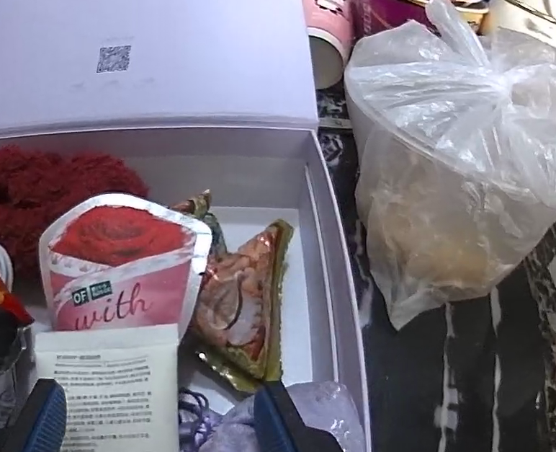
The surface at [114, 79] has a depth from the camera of 9 in.
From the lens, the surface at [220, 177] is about 10 in away.
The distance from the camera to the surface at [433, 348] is 8 in.
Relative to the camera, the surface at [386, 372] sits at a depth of 8 in.
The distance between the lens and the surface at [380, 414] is 7 in.
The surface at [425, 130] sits 7 in from the camera.
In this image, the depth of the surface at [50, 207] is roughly 7 in.
